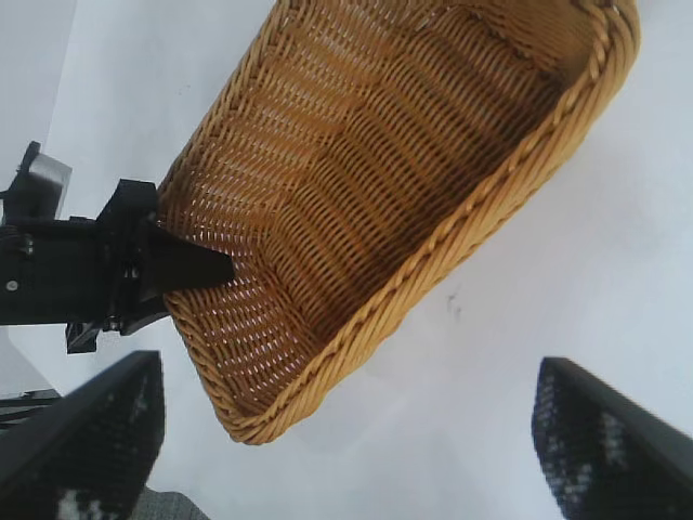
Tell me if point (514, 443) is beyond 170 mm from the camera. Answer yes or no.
Yes.
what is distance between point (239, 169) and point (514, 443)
228 mm.
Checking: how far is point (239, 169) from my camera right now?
359 mm.
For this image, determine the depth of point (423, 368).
319 mm.
